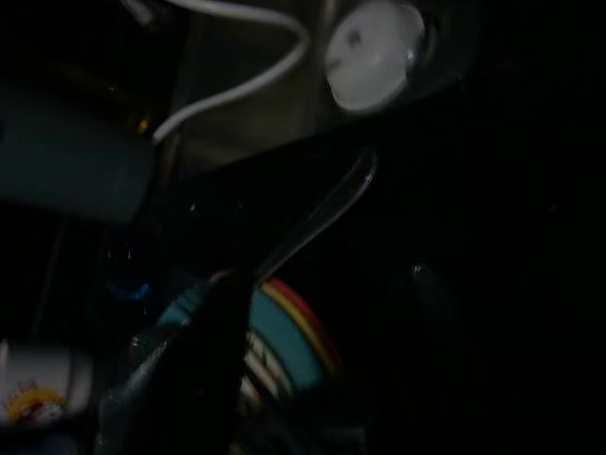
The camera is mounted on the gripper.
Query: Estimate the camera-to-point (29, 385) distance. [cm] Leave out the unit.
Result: 36.7
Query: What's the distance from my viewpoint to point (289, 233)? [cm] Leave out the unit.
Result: 21.1
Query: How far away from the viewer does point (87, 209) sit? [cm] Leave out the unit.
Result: 40.0
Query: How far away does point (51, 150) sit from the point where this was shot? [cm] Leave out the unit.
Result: 35.5
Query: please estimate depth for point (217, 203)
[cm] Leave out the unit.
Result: 32.9
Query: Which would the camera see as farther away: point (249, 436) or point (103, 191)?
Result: point (103, 191)
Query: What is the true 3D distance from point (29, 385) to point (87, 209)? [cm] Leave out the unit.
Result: 17.7
